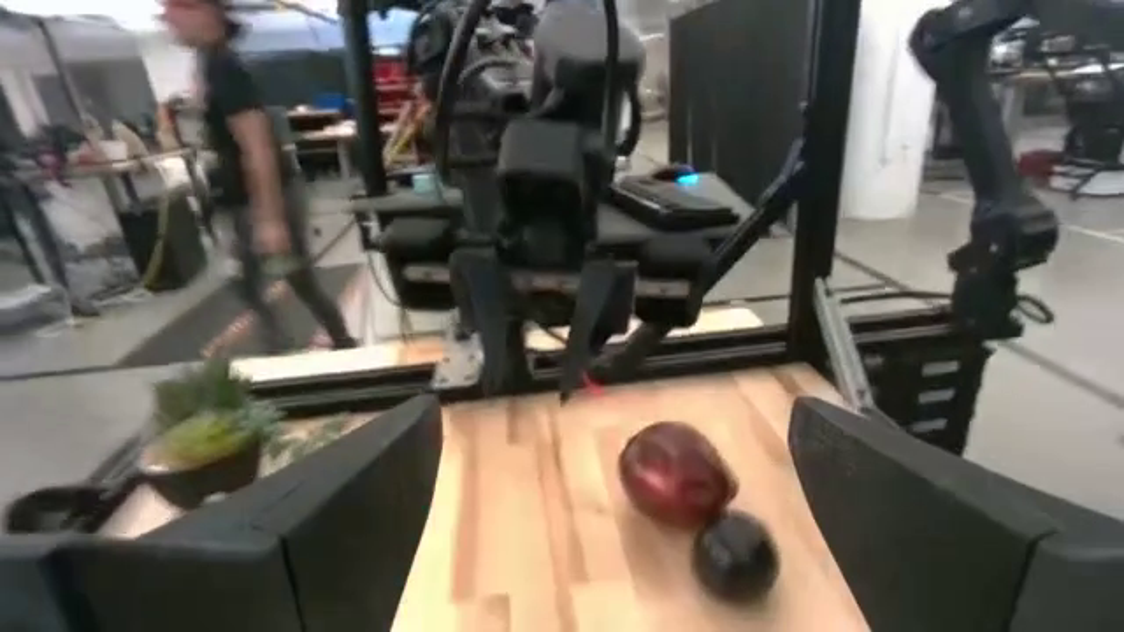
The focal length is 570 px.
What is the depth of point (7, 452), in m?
2.075
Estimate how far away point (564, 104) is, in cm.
32.6
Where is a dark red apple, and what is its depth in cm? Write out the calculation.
Location: (677, 476)
Edge pixels: (636, 505), (714, 448)
Apparent span = √((714 - 636)² + (505 - 448)²) = 97 px
Real span ≈ 7.4 cm
Depth = focal length · real span / apparent span = 570 · 7.4 / 97 = 43.5 cm
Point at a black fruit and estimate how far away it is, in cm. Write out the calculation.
Location: (734, 560)
Edge pixels: (702, 584), (767, 537)
Apparent span = √((767 - 702)² + (584 - 537)²) = 80 px
Real span ≈ 5.4 cm
Depth = focal length · real span / apparent span = 570 · 5.4 / 80 = 38.5 cm
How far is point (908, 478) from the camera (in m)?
0.074
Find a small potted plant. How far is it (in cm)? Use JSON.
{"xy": [201, 457], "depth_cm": 47.7}
